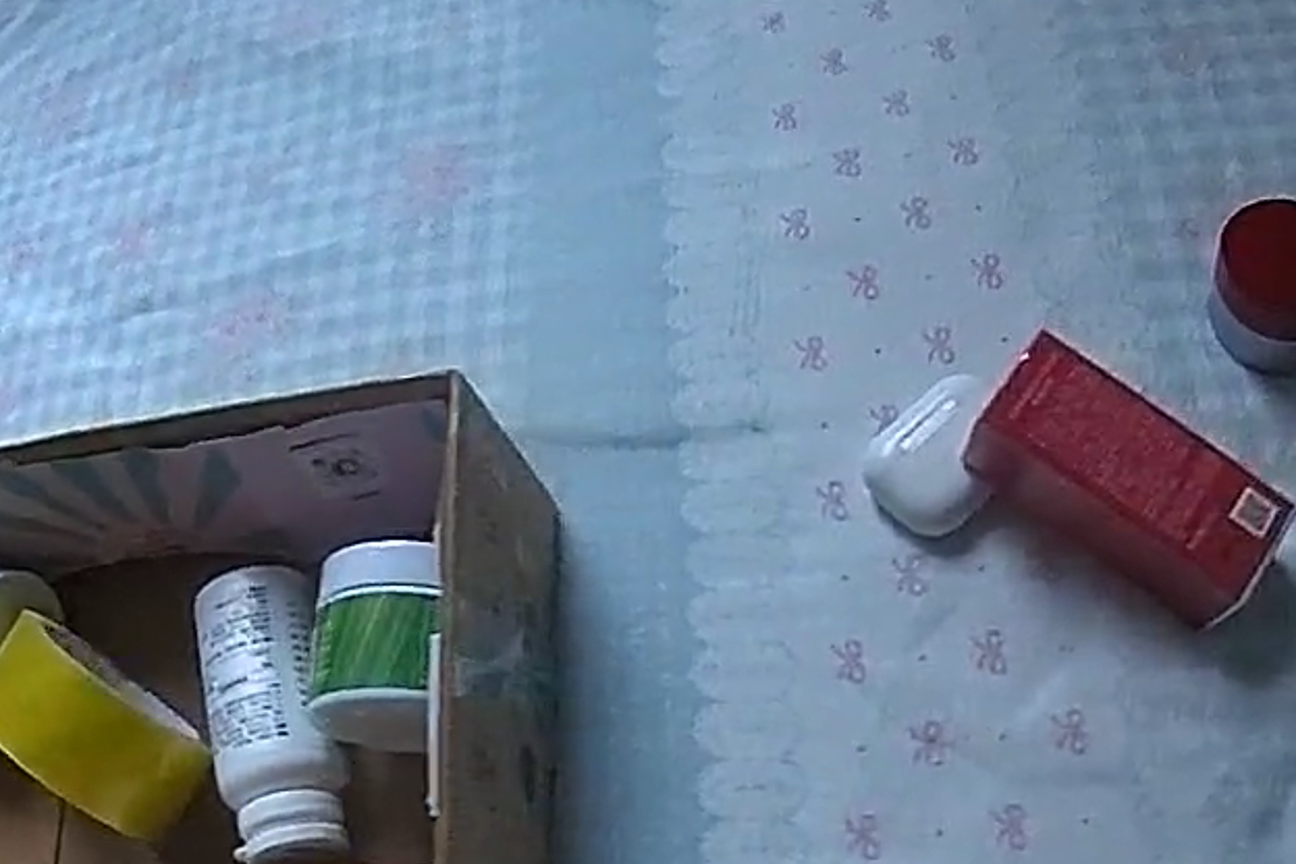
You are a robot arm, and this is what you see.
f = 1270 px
### Depth of the red carton from the viewer (mm)?
394

### Tell me how long the red carton is, end to end. In mm, please.
103

### I need the width of the red carton. In mm, please.
51

